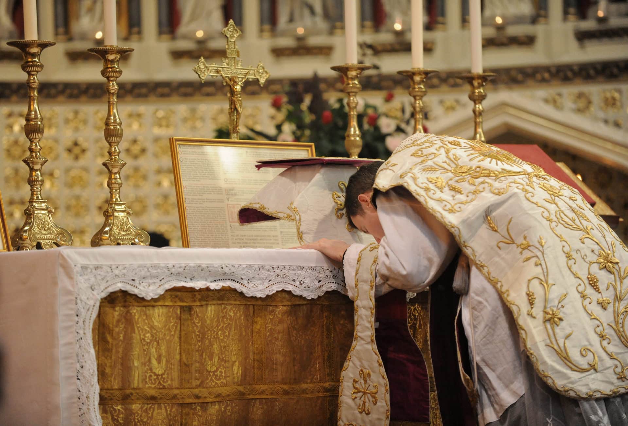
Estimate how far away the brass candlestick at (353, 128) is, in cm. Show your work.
Edges: (360, 63), (349, 157)
Real size ≈ 38.2 cm
Size in the image = √((360 - 349)² + (157 - 63)²) = 95 px
Focal length ≈ 1730 px
Distance = focal length · real size / size in the image = 1730 · 38.2 / 95 = 695.6 cm
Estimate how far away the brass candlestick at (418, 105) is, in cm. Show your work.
Edges: (407, 70), (423, 133)
Real size ≈ 27.6 cm
Size in the image = √((423 - 407)² + (133 - 70)²) = 65 px
Distance = focal length · real size / size in the image = 1730 · 27.6 / 65 = 734.6 cm
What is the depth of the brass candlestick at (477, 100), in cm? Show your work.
Edges: (482, 72), (473, 139)
Real size ≈ 30.2 cm
Size in the image = √((482 - 473)² + (139 - 72)²) = 68 px
Distance = focal length · real size / size in the image = 1730 · 30.2 / 68 = 768.3 cm
